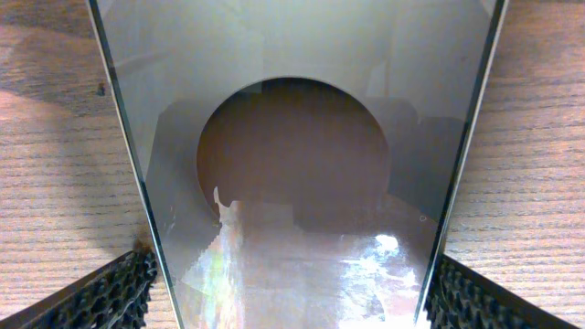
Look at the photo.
Are the gripper fingertips closer than 44 millimeters to the phone at x=297, y=101? -> No.
